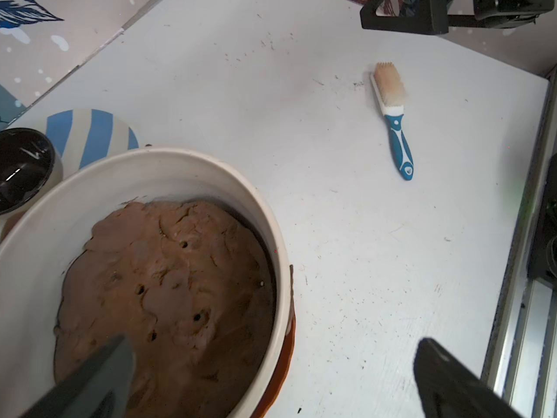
> To point the jaws dead-on at the brush located at 389,87, how much should they move horizontally and vertically in the end effector's frame?
[1] left 0.18 m / up 0.01 m
[2] right 0.18 m / up 0.01 m
[2] right 0.18 m / up 0.01 m
> Camera distance of the brush located at 389,87?
[1] 0.46 m
[2] 0.26 m
[3] 0.15 m
[1] 0.46 m
